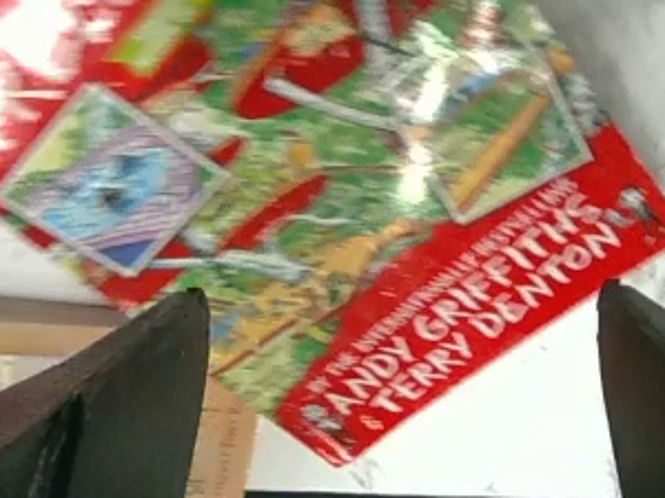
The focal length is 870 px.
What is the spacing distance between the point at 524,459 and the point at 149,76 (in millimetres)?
204

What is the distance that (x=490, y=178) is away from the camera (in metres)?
0.218

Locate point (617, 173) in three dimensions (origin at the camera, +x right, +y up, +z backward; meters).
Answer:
(0.074, 0.020, -0.220)

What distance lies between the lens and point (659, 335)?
0.115 m

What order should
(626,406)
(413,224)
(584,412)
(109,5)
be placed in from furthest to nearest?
(584,412) → (413,224) → (109,5) → (626,406)

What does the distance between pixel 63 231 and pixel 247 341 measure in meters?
0.057

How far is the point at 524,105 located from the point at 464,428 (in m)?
0.139

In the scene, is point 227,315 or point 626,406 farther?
point 227,315

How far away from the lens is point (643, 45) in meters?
0.219

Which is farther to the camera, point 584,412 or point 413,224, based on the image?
point 584,412

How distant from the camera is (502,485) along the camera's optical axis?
1.074 ft

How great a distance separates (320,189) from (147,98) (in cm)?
4.7

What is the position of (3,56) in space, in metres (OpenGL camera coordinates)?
(-0.070, 0.041, -0.188)

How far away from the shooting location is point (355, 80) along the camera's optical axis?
199 mm

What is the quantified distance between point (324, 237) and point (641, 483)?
119 millimetres

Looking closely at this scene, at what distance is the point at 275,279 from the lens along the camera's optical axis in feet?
0.757

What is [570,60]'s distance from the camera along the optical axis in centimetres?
19.9

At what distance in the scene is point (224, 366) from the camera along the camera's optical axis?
24.4 centimetres

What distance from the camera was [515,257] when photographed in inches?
9.24

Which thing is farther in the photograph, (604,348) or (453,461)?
(453,461)

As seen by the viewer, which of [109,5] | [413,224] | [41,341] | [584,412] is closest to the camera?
[109,5]

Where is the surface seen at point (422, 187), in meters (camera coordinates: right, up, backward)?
(0.023, 0.016, -0.218)

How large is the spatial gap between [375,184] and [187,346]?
8.9 cm
